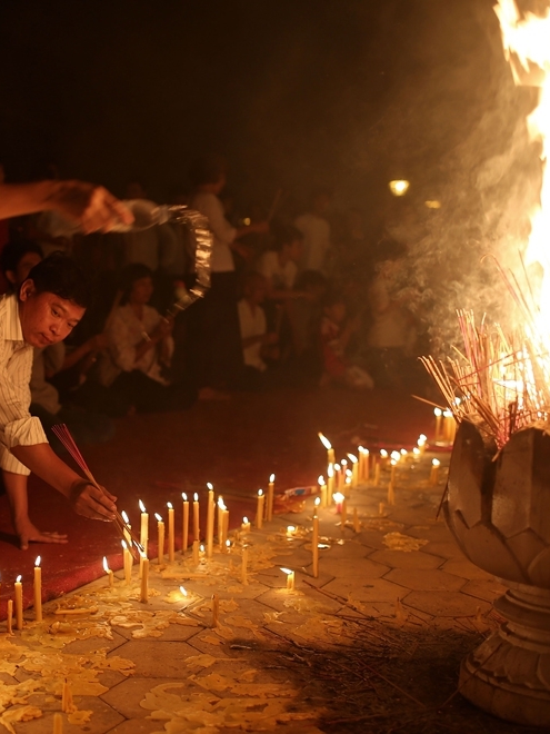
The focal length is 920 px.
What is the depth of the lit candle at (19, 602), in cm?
341.8
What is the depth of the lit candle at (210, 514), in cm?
422.7
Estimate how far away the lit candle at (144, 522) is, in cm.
391.2
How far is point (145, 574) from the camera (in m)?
3.73
